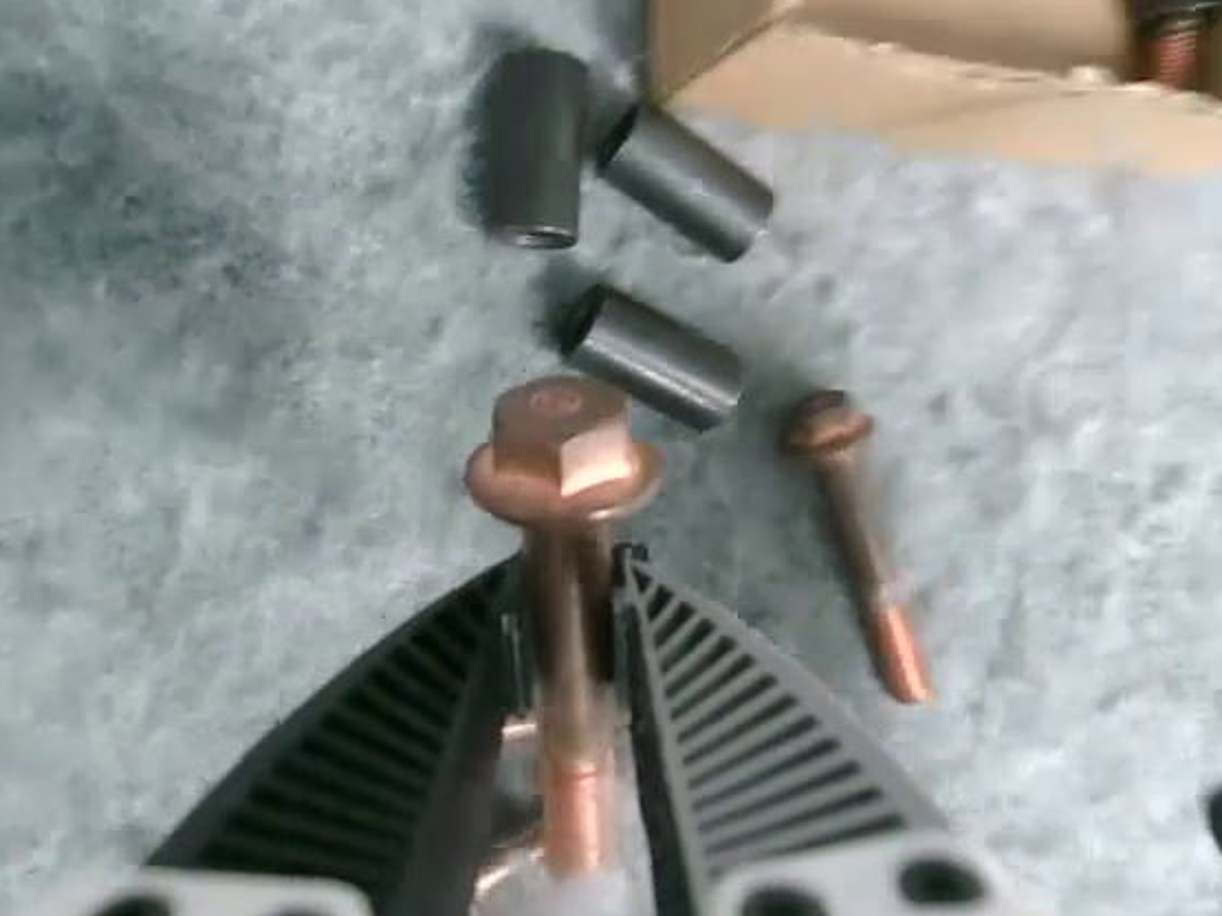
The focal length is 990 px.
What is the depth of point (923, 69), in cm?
17.6
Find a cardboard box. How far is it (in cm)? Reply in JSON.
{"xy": [956, 34], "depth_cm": 23.2}
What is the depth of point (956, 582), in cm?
23.3
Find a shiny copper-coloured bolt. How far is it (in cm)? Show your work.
Pixel: (828, 430)
Edges: (812, 396), (928, 677)
Apparent size = √((928 − 812)² + (677 − 396)²) = 304 px
Real size ≈ 7.0 cm
Depth = focal length × real size / apparent size = 990 × 7.0 / 304 = 22.8 cm
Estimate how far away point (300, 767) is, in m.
0.093
